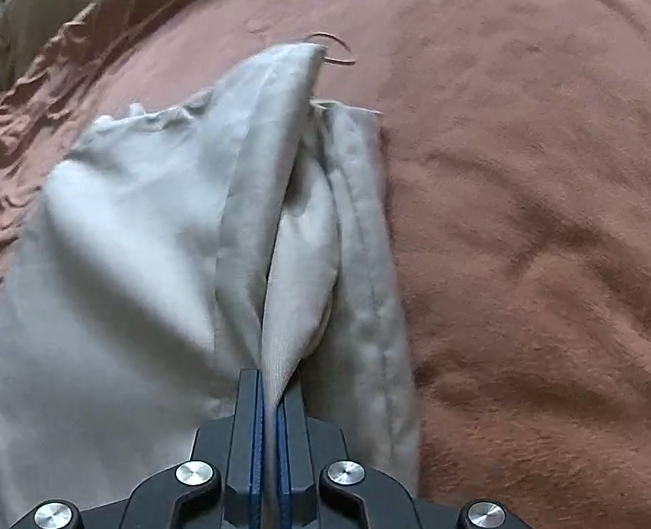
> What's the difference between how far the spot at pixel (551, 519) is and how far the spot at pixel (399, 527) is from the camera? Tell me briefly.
by 5.1cm
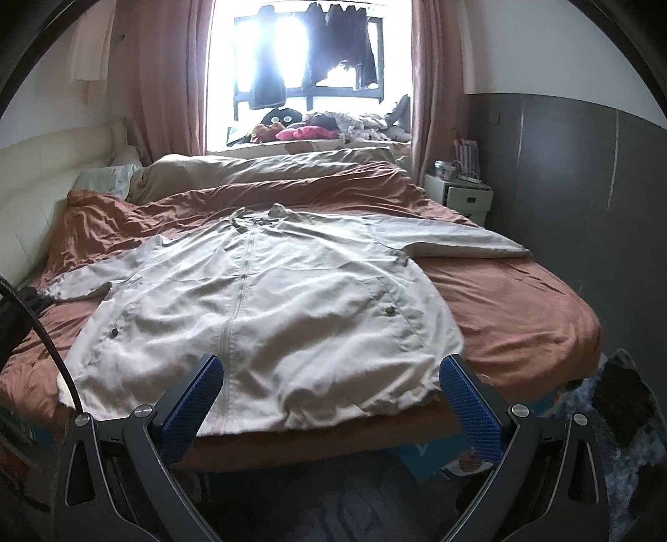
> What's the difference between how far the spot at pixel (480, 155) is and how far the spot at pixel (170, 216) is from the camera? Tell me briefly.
by 73.9cm
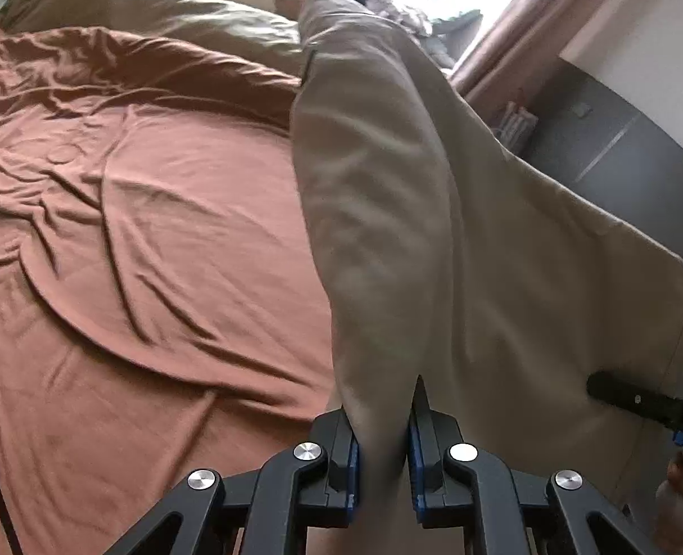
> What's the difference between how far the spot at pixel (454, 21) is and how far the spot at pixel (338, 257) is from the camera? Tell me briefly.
by 134.2cm
